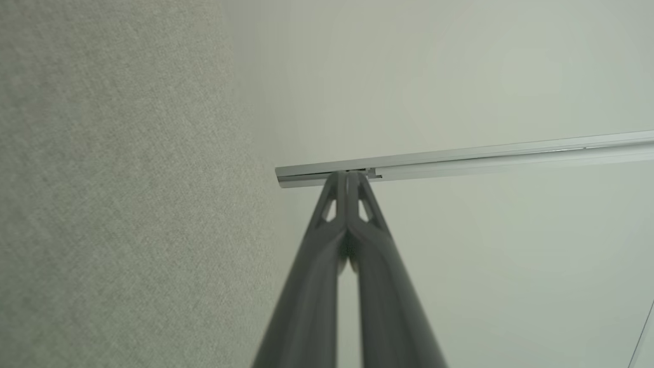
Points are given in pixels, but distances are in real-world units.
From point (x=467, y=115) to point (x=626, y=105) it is 339 mm.
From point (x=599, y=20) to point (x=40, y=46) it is 799 mm.
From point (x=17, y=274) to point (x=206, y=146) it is 153 mm.
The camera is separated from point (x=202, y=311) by 248 mm.
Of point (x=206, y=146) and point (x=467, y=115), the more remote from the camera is point (x=467, y=115).
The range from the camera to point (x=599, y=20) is 521 mm.
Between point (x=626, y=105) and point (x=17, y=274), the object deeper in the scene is point (x=626, y=105).
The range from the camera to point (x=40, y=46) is 148 mm.
